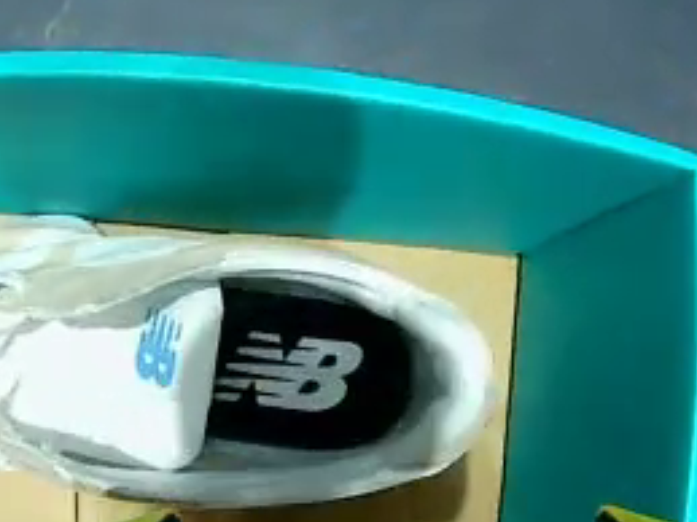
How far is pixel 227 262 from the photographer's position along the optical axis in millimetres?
174

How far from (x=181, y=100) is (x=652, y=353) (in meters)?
0.163

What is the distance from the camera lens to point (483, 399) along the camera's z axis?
0.145 m

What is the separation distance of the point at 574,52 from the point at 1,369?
0.343m

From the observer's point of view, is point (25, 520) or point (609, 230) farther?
point (25, 520)

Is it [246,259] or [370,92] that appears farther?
[246,259]

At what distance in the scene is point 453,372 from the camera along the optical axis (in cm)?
14.7

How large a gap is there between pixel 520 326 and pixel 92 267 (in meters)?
0.196

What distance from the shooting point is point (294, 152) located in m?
0.176

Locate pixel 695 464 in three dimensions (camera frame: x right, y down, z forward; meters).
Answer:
(0.103, 0.059, 0.140)

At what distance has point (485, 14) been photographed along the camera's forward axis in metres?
0.315

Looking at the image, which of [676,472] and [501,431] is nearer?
[676,472]

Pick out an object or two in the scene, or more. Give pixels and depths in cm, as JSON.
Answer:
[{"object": "shoe", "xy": [162, 388], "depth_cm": 15.7}]

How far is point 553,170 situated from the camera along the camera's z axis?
0.564ft

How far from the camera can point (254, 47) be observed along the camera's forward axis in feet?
0.946

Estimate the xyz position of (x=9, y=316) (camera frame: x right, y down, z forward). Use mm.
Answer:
(-109, 15, 160)

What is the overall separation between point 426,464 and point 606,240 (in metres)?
0.114

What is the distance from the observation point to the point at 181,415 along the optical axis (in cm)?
15.5
